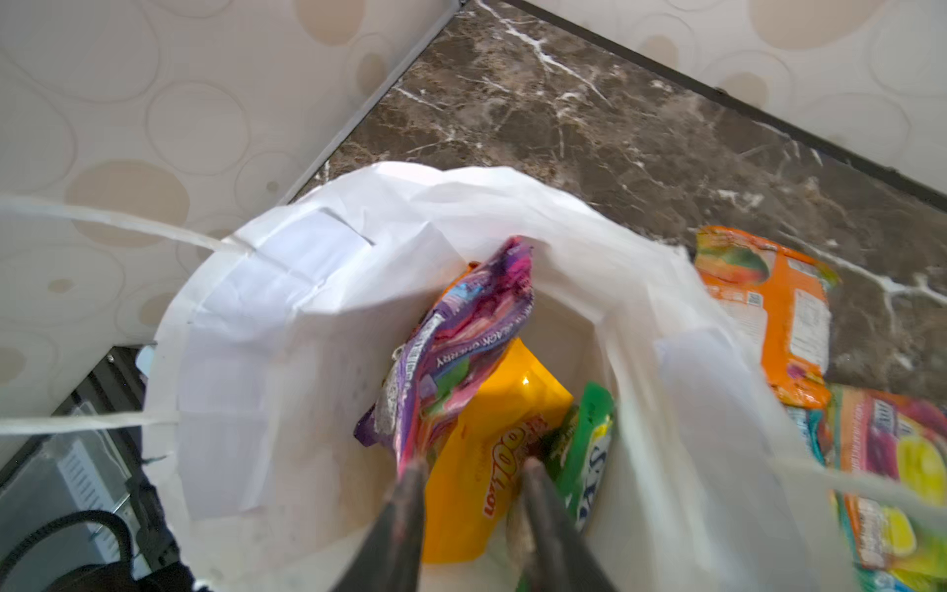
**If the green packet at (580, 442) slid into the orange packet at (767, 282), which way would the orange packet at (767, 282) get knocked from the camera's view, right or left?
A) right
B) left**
A

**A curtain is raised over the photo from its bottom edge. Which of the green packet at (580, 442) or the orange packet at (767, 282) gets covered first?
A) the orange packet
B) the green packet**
B

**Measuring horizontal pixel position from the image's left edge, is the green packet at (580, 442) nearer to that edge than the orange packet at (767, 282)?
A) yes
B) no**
A

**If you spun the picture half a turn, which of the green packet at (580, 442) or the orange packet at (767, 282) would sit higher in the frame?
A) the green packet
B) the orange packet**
A

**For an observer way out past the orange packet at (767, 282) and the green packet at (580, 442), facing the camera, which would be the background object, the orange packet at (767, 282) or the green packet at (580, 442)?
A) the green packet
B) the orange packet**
A

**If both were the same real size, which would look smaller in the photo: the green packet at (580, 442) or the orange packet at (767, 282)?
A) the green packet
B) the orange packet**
B

